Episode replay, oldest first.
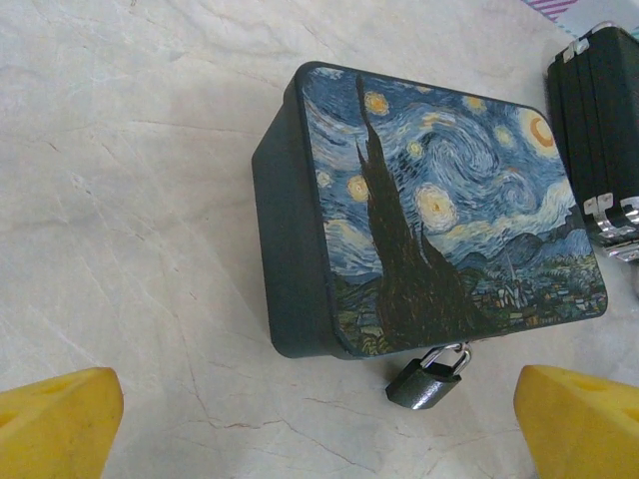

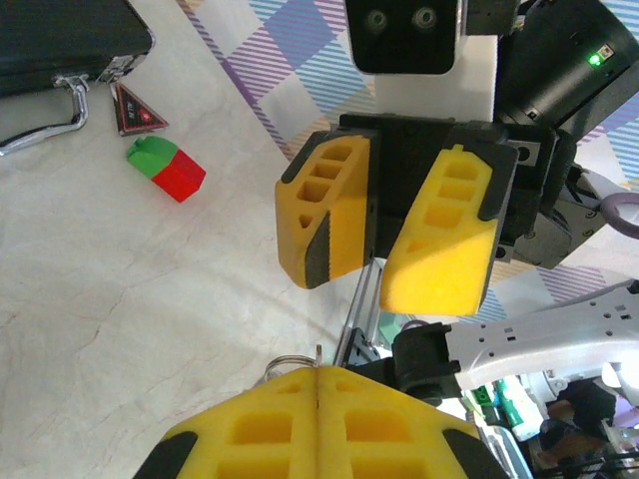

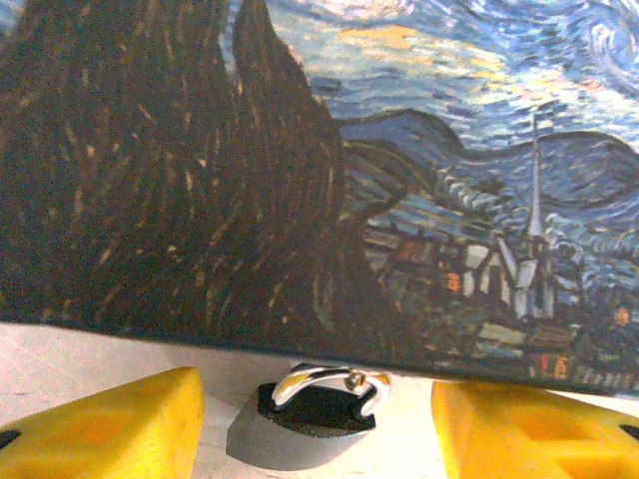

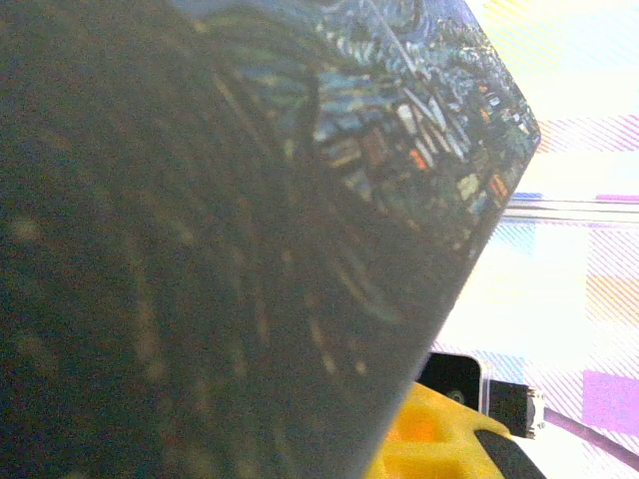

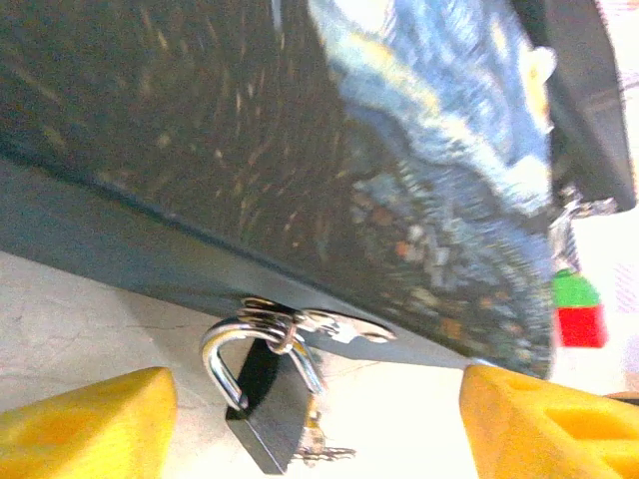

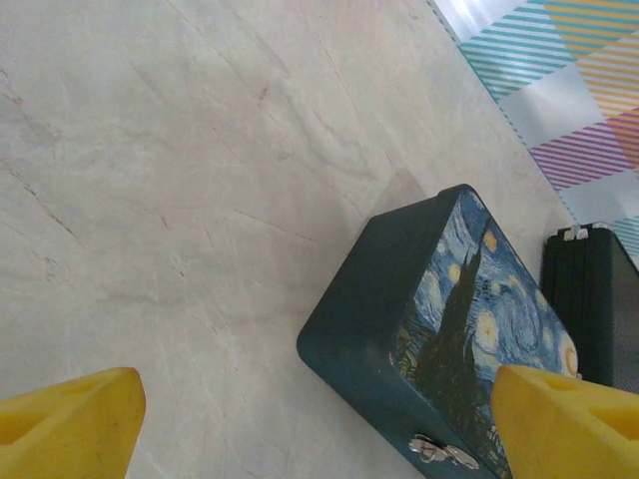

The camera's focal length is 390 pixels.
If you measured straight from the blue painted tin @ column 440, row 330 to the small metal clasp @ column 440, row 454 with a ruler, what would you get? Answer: around 2.9 inches
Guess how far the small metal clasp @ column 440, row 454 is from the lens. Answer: around 8.2 inches
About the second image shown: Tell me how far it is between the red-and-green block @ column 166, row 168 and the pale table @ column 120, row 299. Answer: around 5.5 inches
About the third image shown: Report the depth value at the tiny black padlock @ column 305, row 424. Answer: around 4.1 inches
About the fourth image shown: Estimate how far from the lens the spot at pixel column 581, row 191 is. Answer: around 28.8 inches
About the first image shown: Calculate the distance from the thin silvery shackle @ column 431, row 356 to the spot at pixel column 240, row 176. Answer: around 5.6 inches
